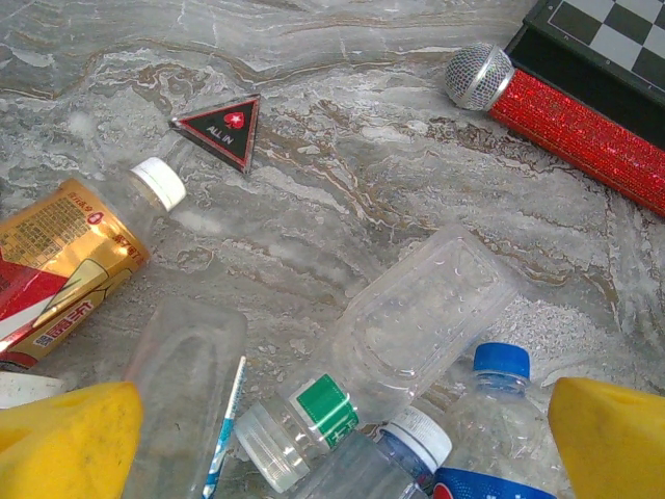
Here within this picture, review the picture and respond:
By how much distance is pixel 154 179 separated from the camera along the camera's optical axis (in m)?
0.22

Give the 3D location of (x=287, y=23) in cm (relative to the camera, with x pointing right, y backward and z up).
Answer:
(-4.4, -35.1, 19.7)

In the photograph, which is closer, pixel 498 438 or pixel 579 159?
pixel 498 438

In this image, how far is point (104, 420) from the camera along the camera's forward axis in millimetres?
80

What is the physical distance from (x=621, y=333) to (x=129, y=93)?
1.293 feet

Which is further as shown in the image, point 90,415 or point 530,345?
point 530,345

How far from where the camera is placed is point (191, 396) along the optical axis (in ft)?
0.58

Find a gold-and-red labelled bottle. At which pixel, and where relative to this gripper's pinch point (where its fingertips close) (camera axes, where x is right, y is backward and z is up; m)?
[62,260], offset (-0.130, -0.095, 0.030)

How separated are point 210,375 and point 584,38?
1.288ft

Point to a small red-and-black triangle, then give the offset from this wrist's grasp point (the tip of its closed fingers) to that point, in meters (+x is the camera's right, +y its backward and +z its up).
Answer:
(223, 127), offset (-0.082, -0.196, 0.122)

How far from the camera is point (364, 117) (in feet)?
1.06

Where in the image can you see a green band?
[327, 410]

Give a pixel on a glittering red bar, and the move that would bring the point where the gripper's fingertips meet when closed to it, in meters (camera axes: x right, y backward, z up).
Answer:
(582,120), offset (0.184, -0.213, 0.134)

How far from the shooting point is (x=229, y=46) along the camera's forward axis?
33.0 cm

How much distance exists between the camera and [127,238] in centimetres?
20.5

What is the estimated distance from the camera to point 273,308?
25.1 centimetres

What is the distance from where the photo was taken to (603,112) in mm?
357

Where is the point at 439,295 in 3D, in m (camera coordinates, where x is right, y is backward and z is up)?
(0.053, -0.211, -0.024)

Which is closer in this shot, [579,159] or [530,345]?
[530,345]

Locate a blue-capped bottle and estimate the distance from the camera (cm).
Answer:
(499,411), 20.3 cm

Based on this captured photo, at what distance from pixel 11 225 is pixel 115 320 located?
73mm

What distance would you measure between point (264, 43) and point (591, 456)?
35.2 centimetres
